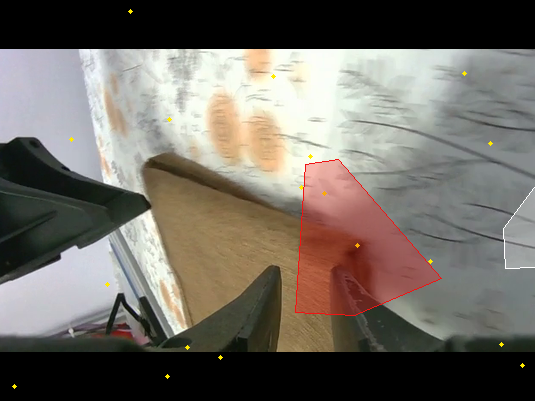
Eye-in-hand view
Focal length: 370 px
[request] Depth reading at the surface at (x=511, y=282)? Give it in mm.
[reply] About 90 mm from the camera.
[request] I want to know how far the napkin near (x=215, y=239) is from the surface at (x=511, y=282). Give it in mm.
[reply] It's about 184 mm.
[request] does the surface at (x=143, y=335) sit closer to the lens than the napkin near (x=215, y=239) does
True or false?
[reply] False.
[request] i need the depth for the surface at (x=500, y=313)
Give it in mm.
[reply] That's 95 mm.
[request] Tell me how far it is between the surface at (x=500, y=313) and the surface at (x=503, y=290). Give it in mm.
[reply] About 8 mm apart.
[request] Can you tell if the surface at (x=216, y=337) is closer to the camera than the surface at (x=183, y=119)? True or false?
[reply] True.
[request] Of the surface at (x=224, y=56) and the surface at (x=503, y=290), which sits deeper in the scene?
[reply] The more distant is the surface at (x=224, y=56).
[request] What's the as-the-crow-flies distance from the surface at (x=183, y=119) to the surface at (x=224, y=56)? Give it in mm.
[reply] ~80 mm
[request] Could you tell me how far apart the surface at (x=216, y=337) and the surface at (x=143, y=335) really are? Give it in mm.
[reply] Best guess: 581 mm.
